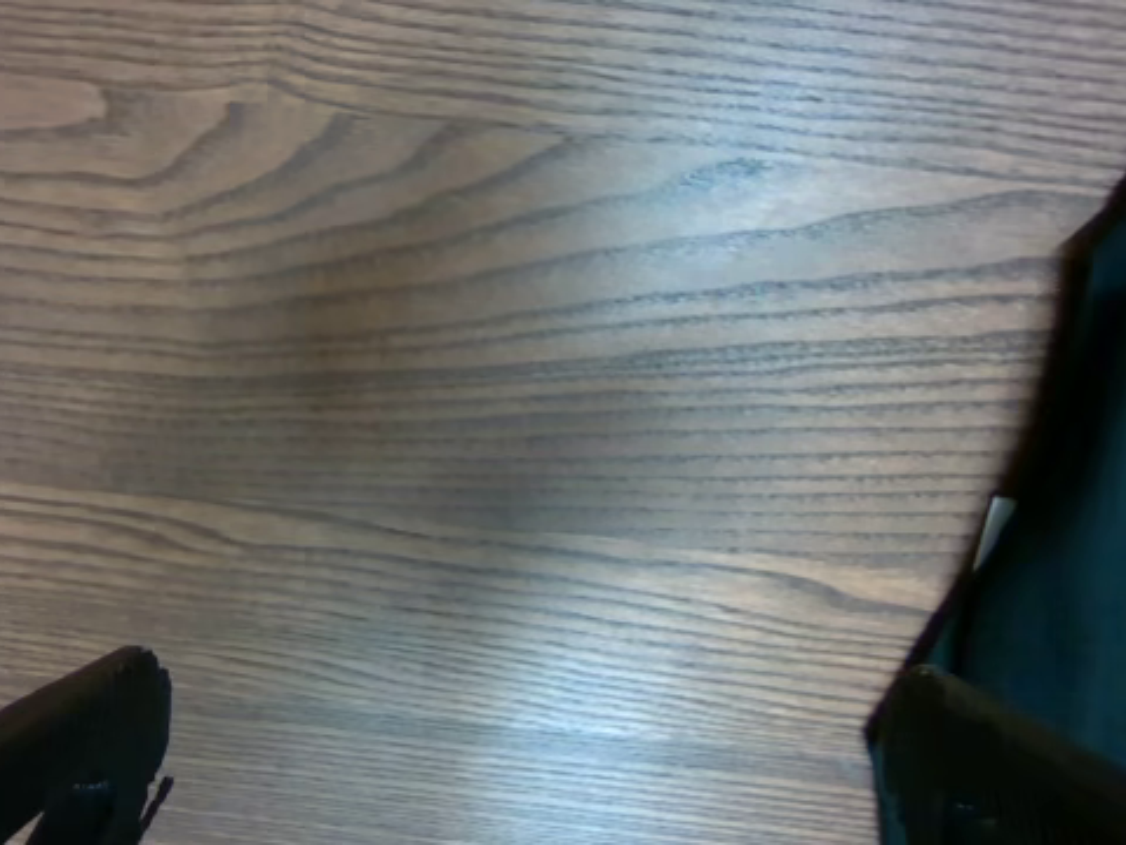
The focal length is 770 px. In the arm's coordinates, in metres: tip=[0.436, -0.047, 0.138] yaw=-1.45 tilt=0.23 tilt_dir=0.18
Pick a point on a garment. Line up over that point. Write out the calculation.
Garment: at (1110, 632)
Spot straight below the gripper: (537, 428)
Error right in the image ≈ 0.179 m
Error up in the image ≈ -0.060 m
Image right, in the arm's axes = (cos(yaw), sin(yaw)) = (cos(-1.45), sin(-1.45)) = (0.121, -0.993)
Image up, in the arm's axes = (-sin(yaw), cos(yaw)) = (0.993, 0.121)
Move = error right × image right + error up × image up = 0.179 × (0.121, -0.993) + (-0.060) × (0.993, 0.121) = (-0.038, -0.185) m
Target = tip + move = (0.436, -0.047) + (-0.038, -0.185) = (0.398, -0.232) m
Length of the move = √((-0.038)² + (-0.185)²) = 0.189 m
Lined up to begin with (within 0.02 m)? 0.189 ≥ 0.02, so no
